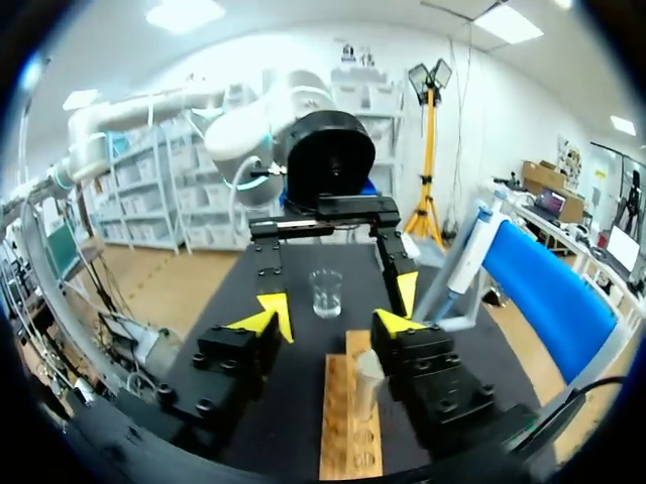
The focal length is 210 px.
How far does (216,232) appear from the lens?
6.597 ft

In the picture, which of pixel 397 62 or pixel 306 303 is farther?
pixel 397 62

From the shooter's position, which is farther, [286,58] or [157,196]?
[157,196]

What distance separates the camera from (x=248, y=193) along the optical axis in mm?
334

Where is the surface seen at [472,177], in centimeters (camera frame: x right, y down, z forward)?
(181.3, -71.6, 213.9)

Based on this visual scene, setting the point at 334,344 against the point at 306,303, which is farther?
the point at 306,303

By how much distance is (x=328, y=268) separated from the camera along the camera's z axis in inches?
23.72

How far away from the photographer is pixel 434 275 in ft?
1.780

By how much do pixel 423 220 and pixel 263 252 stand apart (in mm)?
1855

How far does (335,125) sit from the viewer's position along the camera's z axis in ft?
0.422

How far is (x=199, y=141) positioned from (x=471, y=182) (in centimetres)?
338.3

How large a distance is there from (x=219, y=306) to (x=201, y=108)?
55.2 centimetres

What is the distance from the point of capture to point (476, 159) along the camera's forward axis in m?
2.043

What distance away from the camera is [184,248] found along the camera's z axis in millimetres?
2288

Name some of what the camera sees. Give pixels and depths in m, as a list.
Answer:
- tube (365,383): 0.122 m

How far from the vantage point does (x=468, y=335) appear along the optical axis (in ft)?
1.110

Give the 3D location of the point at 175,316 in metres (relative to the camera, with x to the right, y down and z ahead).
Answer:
(-1.223, 0.650, 1.298)

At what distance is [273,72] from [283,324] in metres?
1.963
